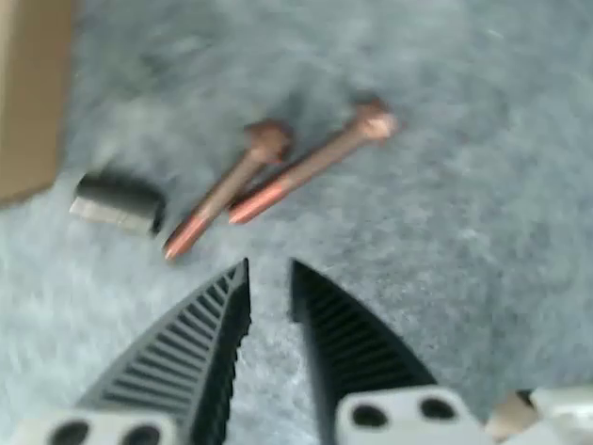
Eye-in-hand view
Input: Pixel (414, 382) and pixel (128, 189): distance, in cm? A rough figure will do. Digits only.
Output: 13
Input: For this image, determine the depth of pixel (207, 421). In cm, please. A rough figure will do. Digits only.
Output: 8
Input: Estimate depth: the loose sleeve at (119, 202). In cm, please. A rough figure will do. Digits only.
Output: 16
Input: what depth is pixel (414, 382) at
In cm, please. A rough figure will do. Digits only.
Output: 9
